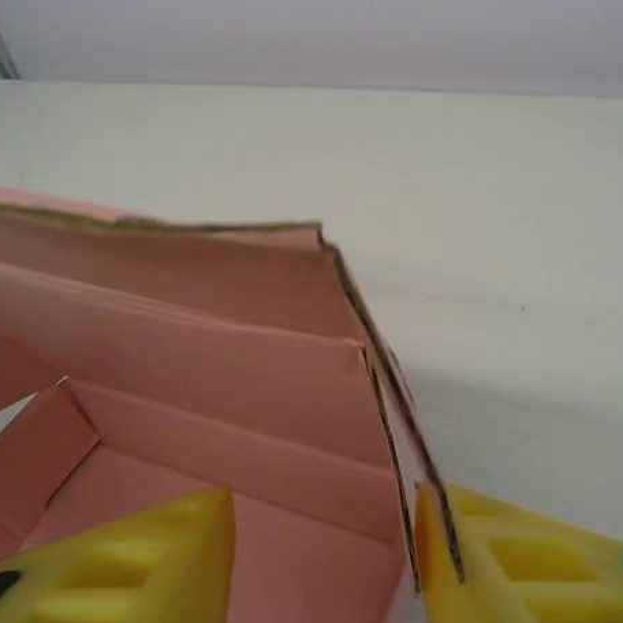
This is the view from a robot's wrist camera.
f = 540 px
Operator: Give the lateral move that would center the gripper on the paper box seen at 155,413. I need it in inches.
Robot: left 2.1
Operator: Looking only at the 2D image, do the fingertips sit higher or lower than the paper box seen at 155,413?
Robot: lower
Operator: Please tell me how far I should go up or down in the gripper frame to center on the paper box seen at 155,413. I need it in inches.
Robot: down 1.4
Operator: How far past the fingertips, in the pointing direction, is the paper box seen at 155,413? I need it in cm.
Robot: 7.3
